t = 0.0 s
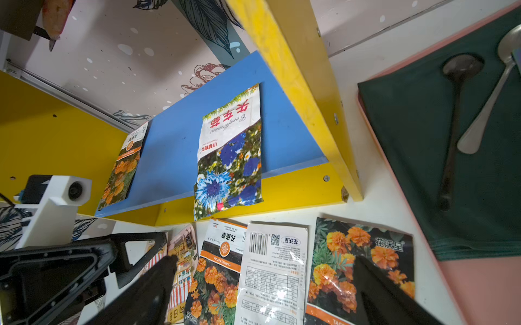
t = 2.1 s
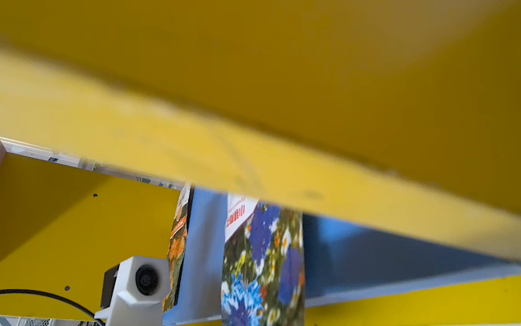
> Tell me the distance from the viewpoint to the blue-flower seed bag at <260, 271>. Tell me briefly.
Roughly 14.3 cm from the viewpoint.
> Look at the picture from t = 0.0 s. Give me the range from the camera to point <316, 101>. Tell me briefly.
Close to 10.5 cm.
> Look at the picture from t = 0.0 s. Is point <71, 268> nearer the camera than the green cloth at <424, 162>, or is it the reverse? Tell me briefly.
Point <71, 268>, I think.
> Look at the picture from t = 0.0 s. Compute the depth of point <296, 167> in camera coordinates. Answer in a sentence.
I'd estimate 17.0 cm.
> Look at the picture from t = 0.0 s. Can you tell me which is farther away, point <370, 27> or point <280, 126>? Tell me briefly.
Point <370, 27>, I'd say.
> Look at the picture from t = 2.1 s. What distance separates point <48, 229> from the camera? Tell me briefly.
44.4 cm or so.
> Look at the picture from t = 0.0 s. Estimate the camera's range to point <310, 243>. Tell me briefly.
27.0 cm from the camera.
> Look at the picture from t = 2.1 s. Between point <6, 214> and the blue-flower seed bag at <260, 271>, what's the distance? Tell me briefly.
Estimated: 44.9 cm.
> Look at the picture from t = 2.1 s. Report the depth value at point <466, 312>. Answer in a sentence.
The depth is 18.5 cm.
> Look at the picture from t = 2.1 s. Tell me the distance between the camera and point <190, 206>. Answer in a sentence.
Point <190, 206> sits about 41.1 cm away.
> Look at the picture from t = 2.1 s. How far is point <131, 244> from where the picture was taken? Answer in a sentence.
It's about 47.7 cm away.
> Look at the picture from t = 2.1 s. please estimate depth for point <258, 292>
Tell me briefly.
Roughly 13.8 cm.
